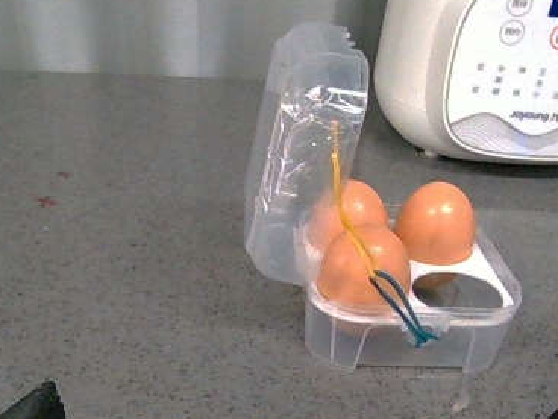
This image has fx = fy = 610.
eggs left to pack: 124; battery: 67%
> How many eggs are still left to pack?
124 eggs
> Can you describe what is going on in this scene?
A clear plastic container with its lid raised sits on a speckled grey surface, holding three brown eggs. A yellow and teal cord hangs across the front of it. Behind it on the right is part of a white appliance with printed buttons.
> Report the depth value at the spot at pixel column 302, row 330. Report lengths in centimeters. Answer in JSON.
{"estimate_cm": 30.0}
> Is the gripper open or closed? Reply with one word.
Open
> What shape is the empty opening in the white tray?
The empty opening is rounded, like a circle or oval.
